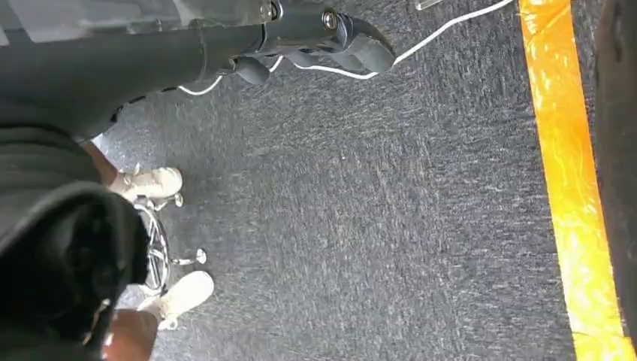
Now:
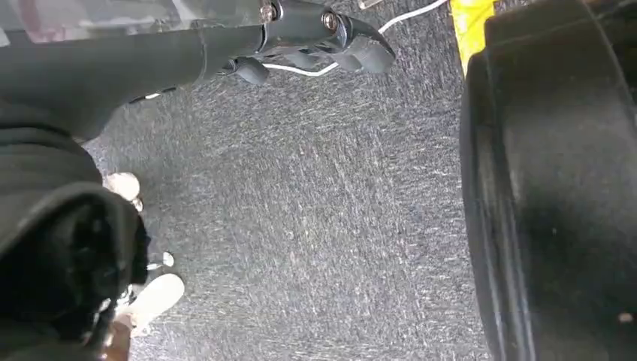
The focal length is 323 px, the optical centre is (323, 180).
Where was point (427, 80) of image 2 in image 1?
[486, 85]
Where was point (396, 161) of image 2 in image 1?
[445, 172]
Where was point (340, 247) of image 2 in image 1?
[376, 261]
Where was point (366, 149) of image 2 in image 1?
[412, 157]
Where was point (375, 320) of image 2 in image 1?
[408, 345]
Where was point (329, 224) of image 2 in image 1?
[366, 235]
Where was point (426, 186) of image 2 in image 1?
[476, 202]
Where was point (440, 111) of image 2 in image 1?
[498, 120]
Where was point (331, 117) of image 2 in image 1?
[377, 122]
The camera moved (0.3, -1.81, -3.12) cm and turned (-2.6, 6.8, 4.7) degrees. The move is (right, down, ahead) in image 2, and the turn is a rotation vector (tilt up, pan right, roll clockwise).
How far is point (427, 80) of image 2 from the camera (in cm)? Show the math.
Same point in image 1: (486, 85)
Lens distortion: small
Without the rotation = (486, 85) rotated by (2.6, -6.8, -4.7) degrees = (434, 63)
Disparity in y = 63 - 80 = -17 px
Pixels from centre = 63 - 180 = -117 px
Depth = (focal length × move down - pixels from centre × move ahead) / disparity = (323 × (-1.81) - (-117) × (-3.12)) / (-17) = (-584.63 - 365.04) / (-17) = -949.67 / (-17) = 55.9 cm
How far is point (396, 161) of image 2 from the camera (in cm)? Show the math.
Same point in image 1: (445, 172)
Lens distortion: small
Without the rotation = (445, 172) rotated by (2.6, -6.8, -4.7) degrees = (402, 150)
Disparity in y = 150 - 161 = -11 px
Pixels from centre = 150 - 180 = -30 px
Depth = (focal length × move down - pixels from centre × move ahead) / disparity = (323 × (-1.81) - (-30) × (-3.12)) / (-11) = (-584.63 - 93.6) / (-11) = -678.23 / (-11) = 61.7 cm
